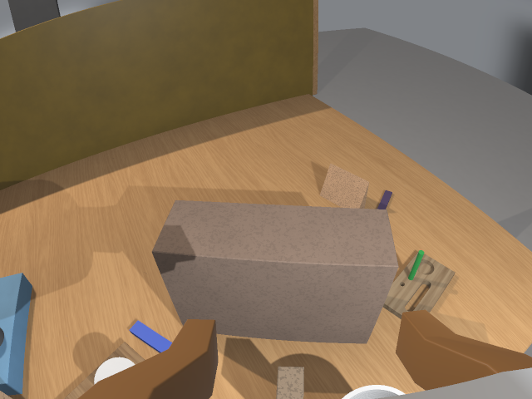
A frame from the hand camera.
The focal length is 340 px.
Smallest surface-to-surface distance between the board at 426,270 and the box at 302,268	0.016 m
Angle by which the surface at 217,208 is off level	0°
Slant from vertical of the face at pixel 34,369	90°
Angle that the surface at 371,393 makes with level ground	89°
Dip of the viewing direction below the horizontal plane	40°
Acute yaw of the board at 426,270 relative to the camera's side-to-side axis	44°
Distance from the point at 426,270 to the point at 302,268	0.234 m
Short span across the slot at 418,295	0.012 m
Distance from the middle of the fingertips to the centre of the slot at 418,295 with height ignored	0.231 m
